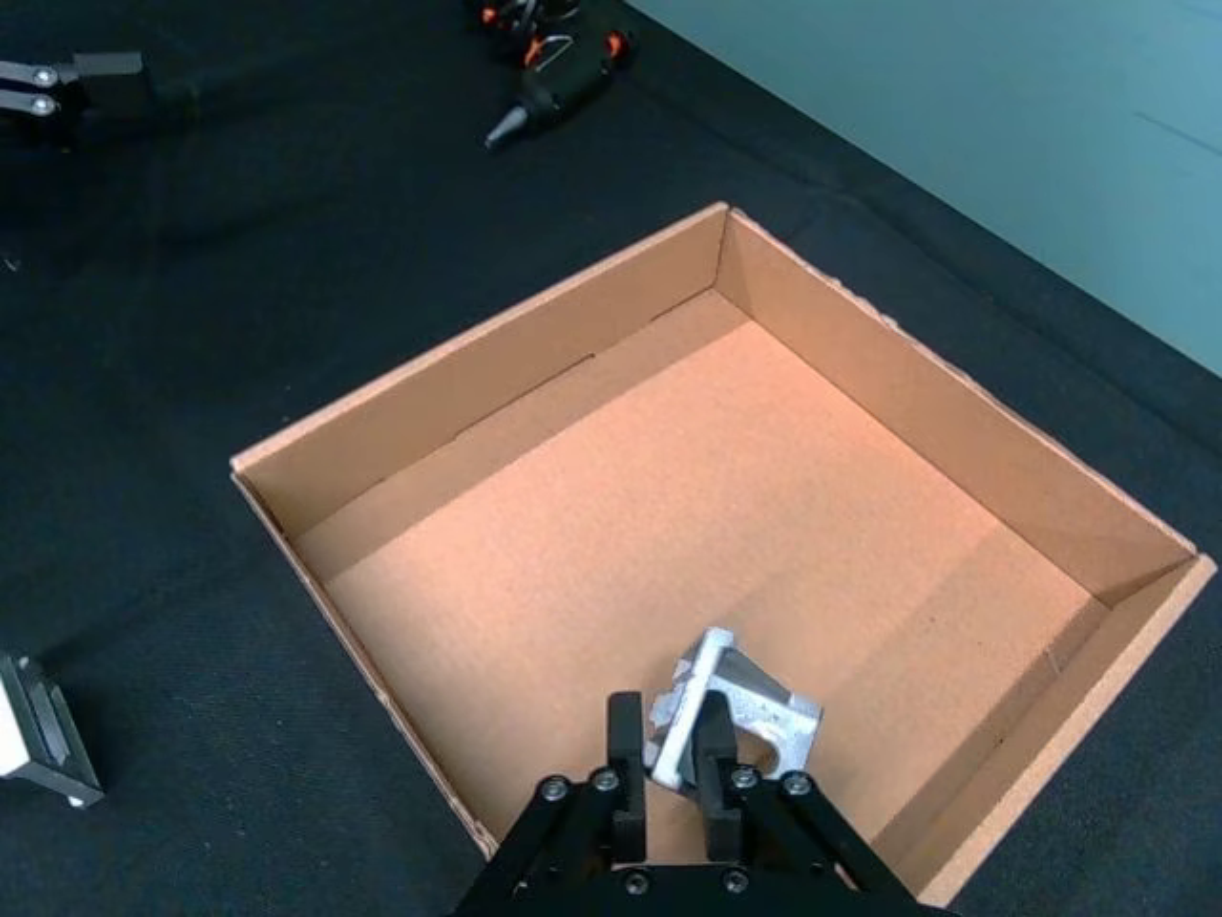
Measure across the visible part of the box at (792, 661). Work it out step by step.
Real span ≈ 20.4 cm
Edges: (414, 360), (1006, 831)
Span in pixels = √((1006 − 414)² + (831 − 360)²) = 757 px
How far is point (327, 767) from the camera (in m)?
0.21
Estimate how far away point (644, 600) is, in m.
0.24
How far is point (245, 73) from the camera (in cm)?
39.9
